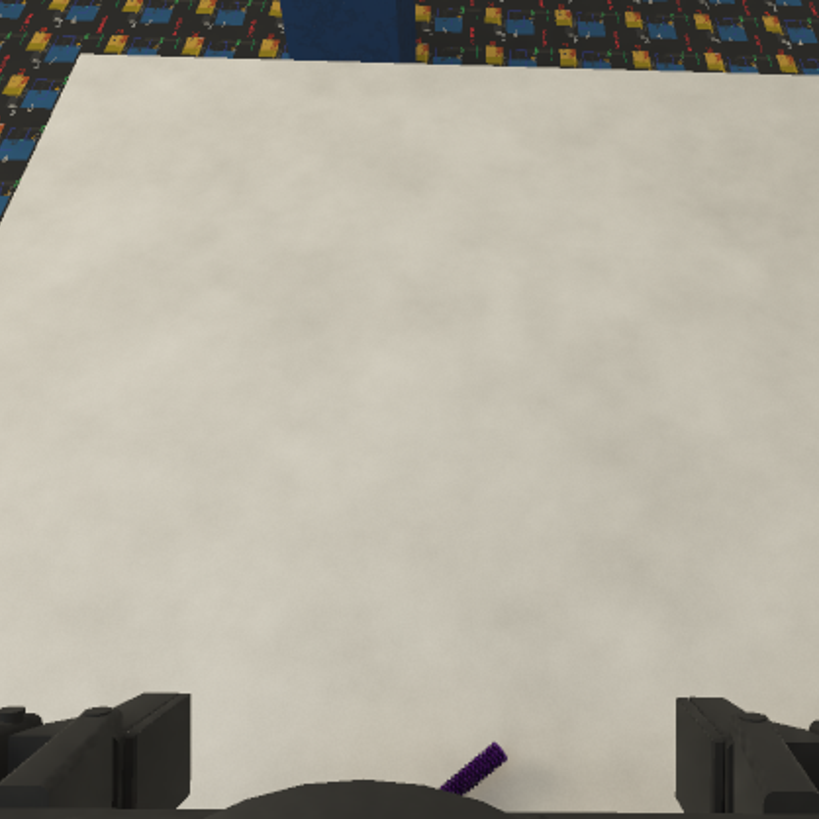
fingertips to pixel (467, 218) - 32.8 cm
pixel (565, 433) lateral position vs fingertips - right: 4.5 cm
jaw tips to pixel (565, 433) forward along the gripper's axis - 19.3 cm
